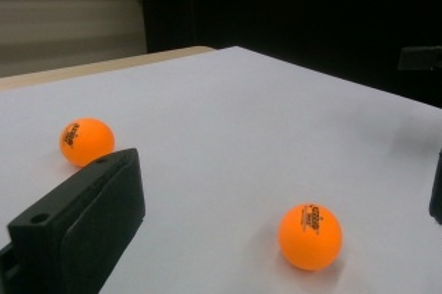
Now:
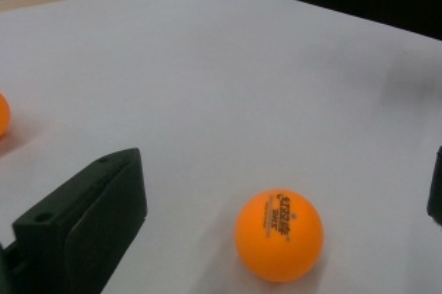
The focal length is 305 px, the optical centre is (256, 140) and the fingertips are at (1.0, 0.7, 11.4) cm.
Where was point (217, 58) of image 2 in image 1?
[257, 115]
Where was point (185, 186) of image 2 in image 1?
[235, 205]
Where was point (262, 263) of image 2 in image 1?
[298, 251]
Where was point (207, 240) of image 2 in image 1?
[252, 243]
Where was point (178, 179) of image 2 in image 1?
[230, 199]
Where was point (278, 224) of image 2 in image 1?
[311, 222]
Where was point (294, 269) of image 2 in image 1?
[321, 256]
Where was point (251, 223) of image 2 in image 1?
[291, 222]
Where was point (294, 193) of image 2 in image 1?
[322, 206]
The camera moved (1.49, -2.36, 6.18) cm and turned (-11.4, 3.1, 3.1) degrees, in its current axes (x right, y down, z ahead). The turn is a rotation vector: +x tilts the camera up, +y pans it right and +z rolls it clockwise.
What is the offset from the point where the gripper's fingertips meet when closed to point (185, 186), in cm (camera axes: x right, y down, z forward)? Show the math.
Match in image 1: (235, 205)
Lens distortion: small
With the camera's turn undone = (235, 205) rotated by (11.4, -3.1, -3.1) degrees = (221, 145)
Shift in y = 145 - 186 = -41 px
Pixels from centre = 145 - 140 = 5 px
Depth = (focal length × move down - pixels from centre × move ahead) / shift = (305 × (-2.36) - 5 × 6.18) / (-41) = (-719.8 - 30.9) / (-41) = -750.7 / (-41) = 18.3 cm
Right of the camera = (x - centre x) × depth / focal length = (185 - 256) × 18.3 / 305 = -4.3 cm
Down from the camera = (y - centre y) × depth / focal length = (186 - 140) × 18.3 / 305 = 2.8 cm
Offset = (right, down, depth) - fingertips = (-4.3, 2.8, 18.3) - (1.0, 0.7, 11.4) = (-5.3, 2.1, 6.9) cm
Is that point where the fingertips would close? no
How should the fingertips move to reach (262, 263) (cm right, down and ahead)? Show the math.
Match in image 1: (298, 251)
Lens distortion: small
With the camera's turn undone = (298, 251) rotated by (11.4, -3.1, -3.1) degrees = (284, 184)
Shift in y = 184 - 263 = -79 px
Pixels from centre = 184 - 140 = 44 px
Depth = (focal length × move down - pixels from centre × move ahead) / shift = (305 × (-2.36) - 44 × 6.18) / (-79) = (-719.8 - 271.92) / (-79) = -991.72 / (-79) = 12.6 cm
Right of the camera = (x - centre x) × depth / focal length = (262 - 256) × 12.6 / 305 = 0.2 cm
Down from the camera = (y - centre y) × depth / focal length = (263 - 140) × 12.6 / 305 = 5.1 cm
Offset = (right, down, depth) - fingertips = (0.2, 5.1, 12.6) - (1.0, 0.7, 11.4) = (-0.8, 4.4, 1.2) cm
Is that point where the fingertips would close? no
